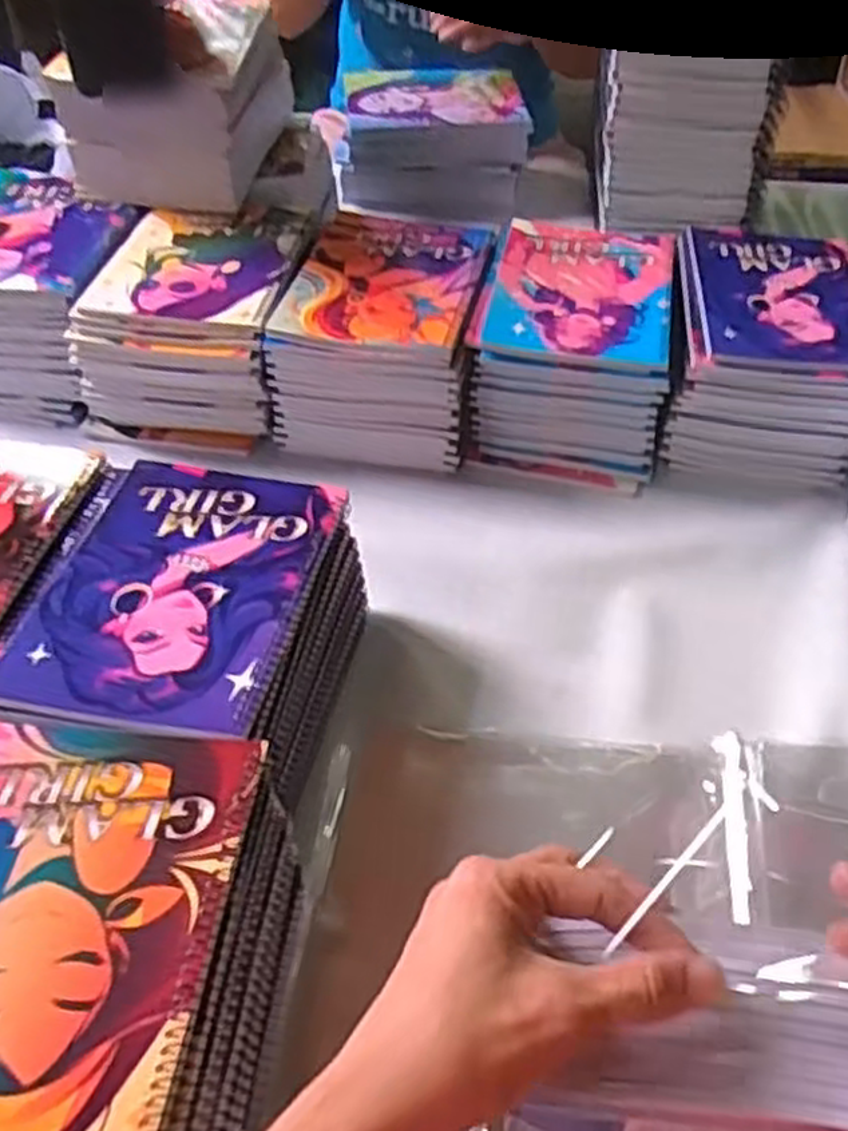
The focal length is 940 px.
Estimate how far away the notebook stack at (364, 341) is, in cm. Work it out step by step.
Edge pixels: (388, 217), (350, 462)
True size: about 21.8 cm
Size in pixels = sqrt((388 - 350)^2 + (462 - 217)^2) = 248 px
Depth = focal length * true size / size in pixels = 940 * 21.8 / 248 = 82.6 cm
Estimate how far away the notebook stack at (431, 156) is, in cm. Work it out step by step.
Edge pixels: (332, 147), (530, 146)
True size: about 22.6 cm
Size in pixels = sqrt((530 - 332)^2 + (147 - 146)^2) = 198 px
Depth = focal length * true size / size in pixels = 940 * 22.6 / 198 = 107.3 cm
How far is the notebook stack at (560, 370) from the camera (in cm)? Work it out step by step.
Edge pixels: (574, 227), (574, 480)
True size: about 22.4 cm
Size in pixels = 480 - 227 = 253 px
Depth = focal length * true size / size in pixels = 940 * 22.4 / 253 = 83.2 cm
